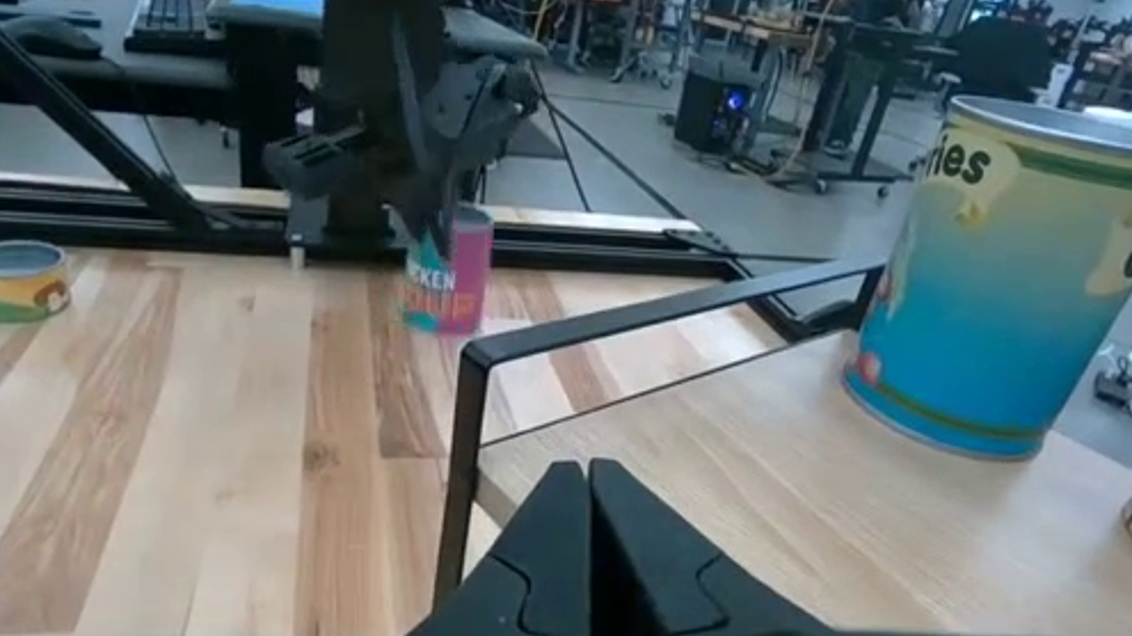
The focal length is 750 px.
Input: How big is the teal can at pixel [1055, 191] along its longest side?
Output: 10.7 cm
